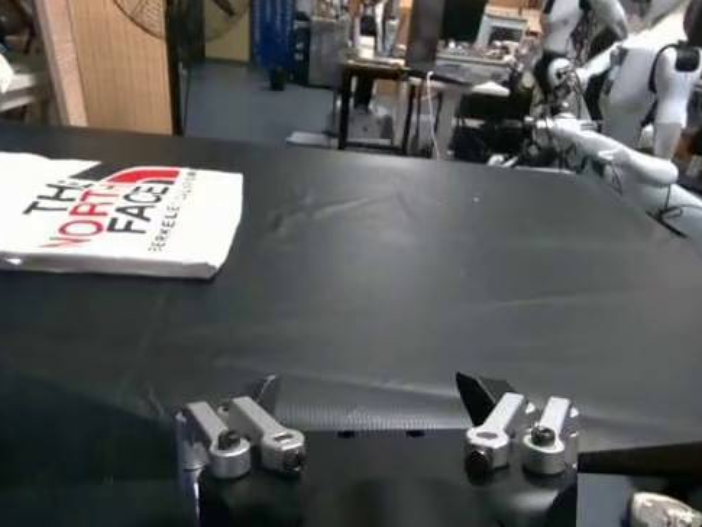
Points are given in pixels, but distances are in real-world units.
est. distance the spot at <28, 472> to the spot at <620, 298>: 47.3 cm
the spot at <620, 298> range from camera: 44.8 cm
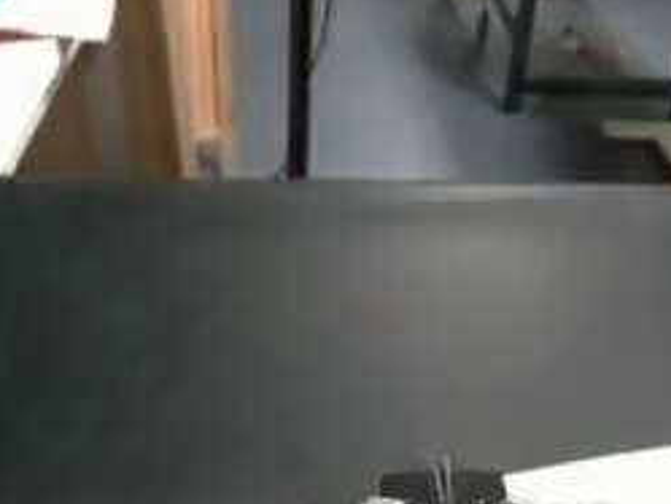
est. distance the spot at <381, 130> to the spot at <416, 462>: 199.3 cm
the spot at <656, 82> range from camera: 250.4 cm
